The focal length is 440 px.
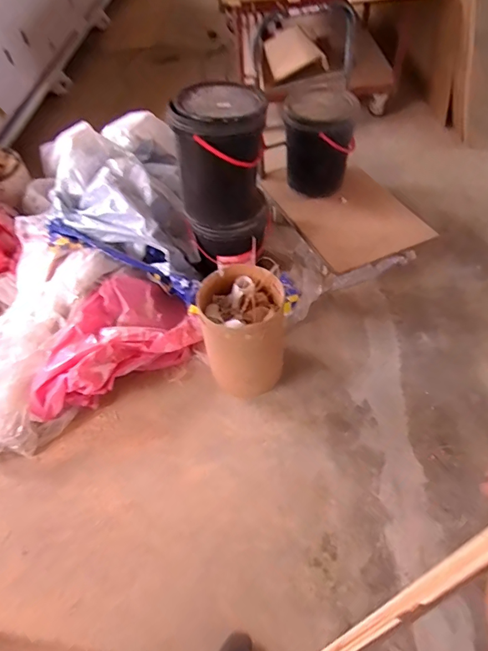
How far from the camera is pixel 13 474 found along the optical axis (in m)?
1.643

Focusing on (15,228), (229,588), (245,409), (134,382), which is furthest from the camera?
(15,228)

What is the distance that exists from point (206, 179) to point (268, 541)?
4.128ft

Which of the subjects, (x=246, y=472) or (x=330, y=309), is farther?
(x=330, y=309)

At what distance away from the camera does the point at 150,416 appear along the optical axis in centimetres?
171.7

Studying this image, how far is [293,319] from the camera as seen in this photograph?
195.2 cm

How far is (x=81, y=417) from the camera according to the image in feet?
5.697

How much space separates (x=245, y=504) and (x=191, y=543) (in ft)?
0.675

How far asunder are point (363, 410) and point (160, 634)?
968mm

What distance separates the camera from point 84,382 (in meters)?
1.591

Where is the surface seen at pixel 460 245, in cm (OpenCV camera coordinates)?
(110.9, -41.0, 227.4)

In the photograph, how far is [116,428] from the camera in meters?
1.705

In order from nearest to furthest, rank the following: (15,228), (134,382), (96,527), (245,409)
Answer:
(96,527)
(245,409)
(134,382)
(15,228)

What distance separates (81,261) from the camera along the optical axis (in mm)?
1827

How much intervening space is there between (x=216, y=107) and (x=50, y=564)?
162.5 centimetres

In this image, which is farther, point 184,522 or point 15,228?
point 15,228

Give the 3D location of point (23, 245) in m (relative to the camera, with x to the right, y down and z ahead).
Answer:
(-0.966, -0.348, 1.940)

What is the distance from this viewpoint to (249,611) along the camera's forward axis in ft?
4.207

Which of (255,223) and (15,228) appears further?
(15,228)

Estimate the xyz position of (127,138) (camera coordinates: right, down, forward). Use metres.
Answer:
(-0.628, -1.008, 2.391)

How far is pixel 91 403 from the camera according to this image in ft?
5.695

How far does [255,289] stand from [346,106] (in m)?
0.995

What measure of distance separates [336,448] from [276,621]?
0.553 m
